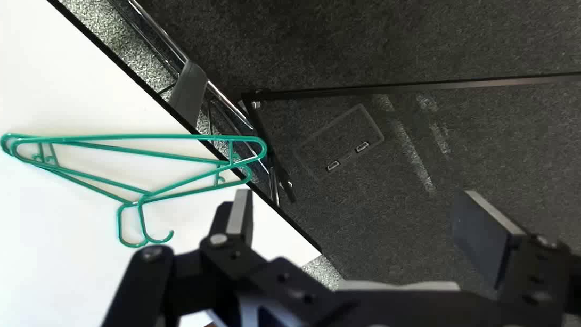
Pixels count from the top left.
### What depth would a depth sensor at the camera report for the dark carpet seen at (422, 24)?
A. 0.7m
B. 0.2m
C. 0.3m
D. 1.3m
D. 1.3m

### From the viewpoint of this shot, is the white desk seen at (23, 263) under 0.3m away?
A. Yes
B. No
B. No

### Need the closer of point (242, 5) and point (283, 273) to the camera.
A. point (283, 273)
B. point (242, 5)
A. point (283, 273)

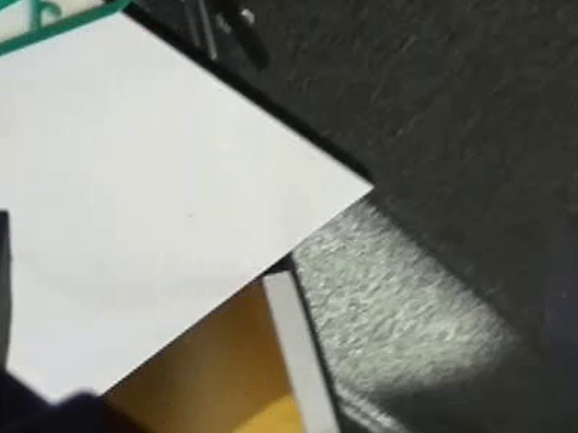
### What depth would a depth sensor at the camera report for point (159, 380)?
A. 1.1m
B. 0.7m
A. 1.1m

### From the viewpoint of this shot, is point (160, 123) under 1.2m away?
A. Yes
B. No
A. Yes

### Need the closer of point (421, 166) and point (180, 0) to the camera.
A. point (421, 166)
B. point (180, 0)
B. point (180, 0)

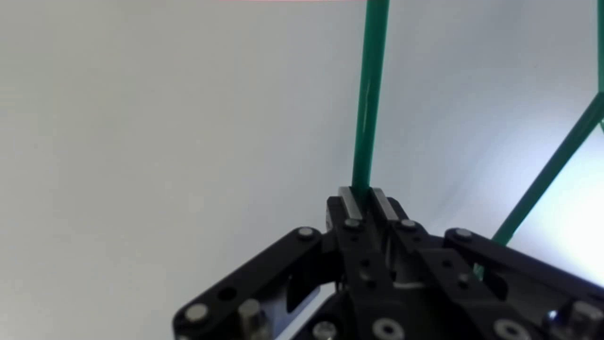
### What depth would a depth sensor at the camera report for point (283, 112)? Roughly is fine.
0.2m

### From the viewpoint of this shot, is point (447, 114) under 0.14m away?
A. Yes
B. No
B. No

### Need the closer of point (100, 191) and point (438, 116) to the camera.
A. point (100, 191)
B. point (438, 116)
A. point (100, 191)

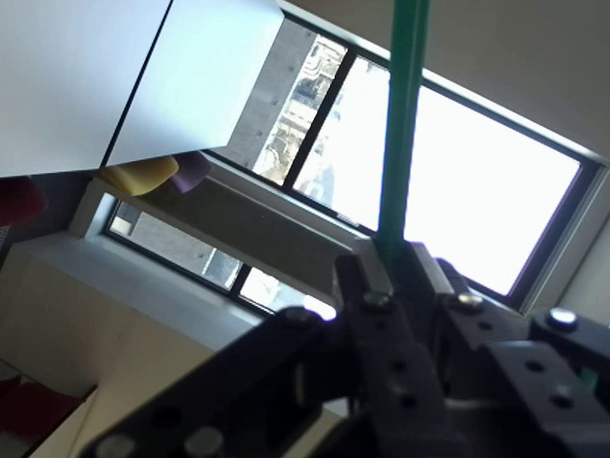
### What depth would a depth sensor at the camera report for point (193, 331)?
A. 0.4m
B. 0.8m
C. 1.5m
D. 2.9m
D. 2.9m

### From the viewpoint of this shot, is point (81, 187) under 1m away?
A. Yes
B. No
B. No

### Need the closer of point (604, 152) and point (0, 456) to the camera.
A. point (604, 152)
B. point (0, 456)
B. point (0, 456)

